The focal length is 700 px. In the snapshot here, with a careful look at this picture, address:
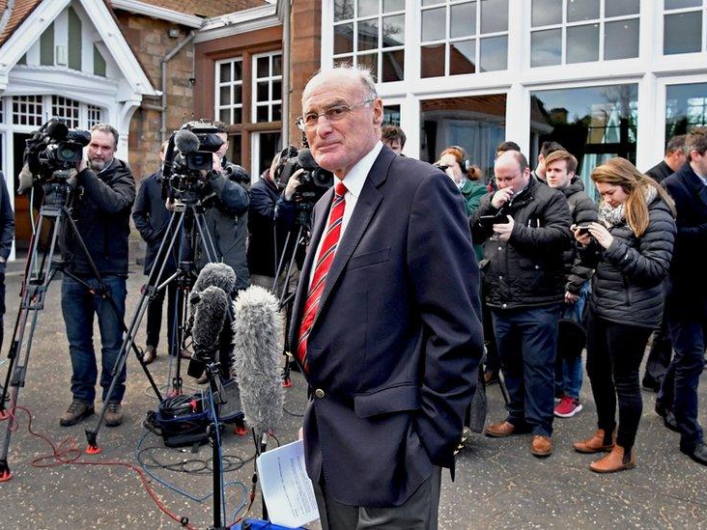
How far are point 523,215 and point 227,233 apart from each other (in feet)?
7.70

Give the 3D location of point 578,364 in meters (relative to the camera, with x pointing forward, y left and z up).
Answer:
(4.99, -1.58, -0.70)

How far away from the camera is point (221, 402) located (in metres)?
2.55

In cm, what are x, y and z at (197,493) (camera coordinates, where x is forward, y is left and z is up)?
(358, 80, -117)

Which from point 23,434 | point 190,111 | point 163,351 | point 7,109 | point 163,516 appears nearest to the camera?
point 163,516

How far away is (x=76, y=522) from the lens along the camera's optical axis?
128 inches

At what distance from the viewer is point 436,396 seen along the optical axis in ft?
5.67

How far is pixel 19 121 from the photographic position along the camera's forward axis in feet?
38.1

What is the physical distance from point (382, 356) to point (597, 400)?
271 cm

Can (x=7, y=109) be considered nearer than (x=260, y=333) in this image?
No

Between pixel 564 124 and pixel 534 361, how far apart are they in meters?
3.96

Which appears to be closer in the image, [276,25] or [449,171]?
[449,171]

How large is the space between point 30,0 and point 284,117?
17.0ft

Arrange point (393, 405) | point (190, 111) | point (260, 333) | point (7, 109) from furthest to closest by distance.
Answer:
point (190, 111)
point (7, 109)
point (260, 333)
point (393, 405)

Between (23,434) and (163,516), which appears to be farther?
(23,434)

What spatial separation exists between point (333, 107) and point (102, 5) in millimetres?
11577

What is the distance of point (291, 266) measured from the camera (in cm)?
482

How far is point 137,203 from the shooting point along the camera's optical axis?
588 centimetres

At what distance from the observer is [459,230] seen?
5.94 ft

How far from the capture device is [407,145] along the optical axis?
8.24 m

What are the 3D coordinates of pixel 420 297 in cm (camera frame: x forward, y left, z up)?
(178, -17, -8)

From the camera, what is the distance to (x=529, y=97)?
24.7ft

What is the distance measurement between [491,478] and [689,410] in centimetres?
129
